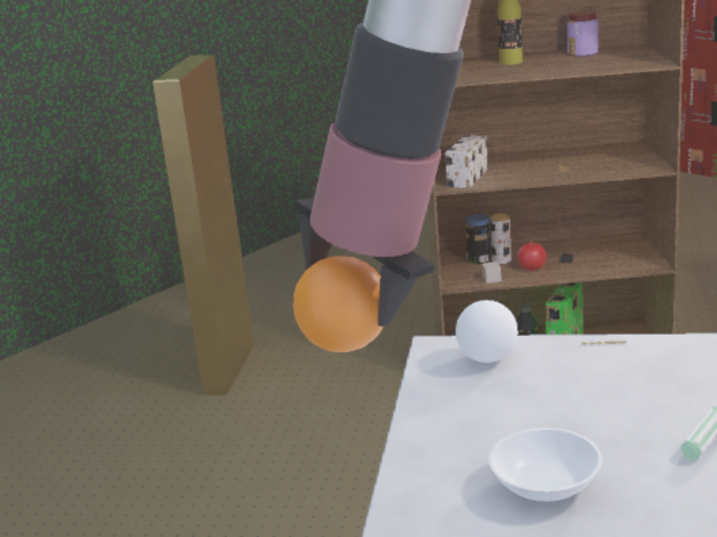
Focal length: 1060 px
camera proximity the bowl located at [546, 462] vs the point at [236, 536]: The bowl located at [546, 462].
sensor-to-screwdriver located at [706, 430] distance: 37.5 inches.
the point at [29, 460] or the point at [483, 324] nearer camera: The point at [483, 324].
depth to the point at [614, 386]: 42.4 inches.
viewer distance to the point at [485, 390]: 43.1 inches.
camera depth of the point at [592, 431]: 39.5 inches.
